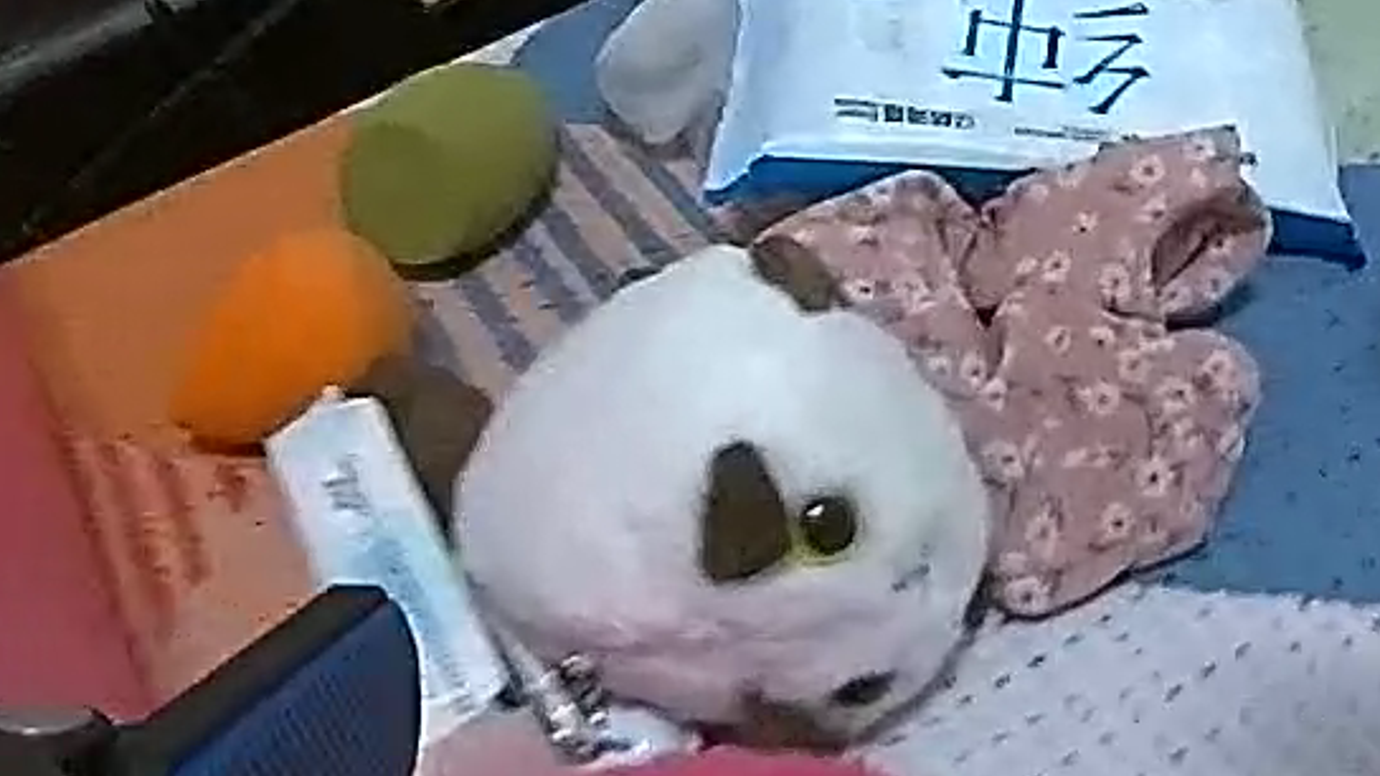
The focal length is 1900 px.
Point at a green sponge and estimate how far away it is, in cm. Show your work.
Position in the image: (450, 163)
Edges: (403, 94), (503, 247)
Size in pixels = sqrt((503 - 403)**2 + (247 - 94)**2) = 183 px
Physical size ~ 3.9 cm
Depth = focal length * physical size / size in pixels = 1900 * 3.9 / 183 = 40.5 cm
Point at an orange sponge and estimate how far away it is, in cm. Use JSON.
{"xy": [295, 333], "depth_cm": 34.2}
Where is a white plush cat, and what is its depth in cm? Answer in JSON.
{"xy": [724, 508], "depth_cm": 24.8}
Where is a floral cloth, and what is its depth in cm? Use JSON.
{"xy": [1092, 353], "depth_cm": 30.4}
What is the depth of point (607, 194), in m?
0.417
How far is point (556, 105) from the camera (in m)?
0.448
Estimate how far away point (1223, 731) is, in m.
0.279
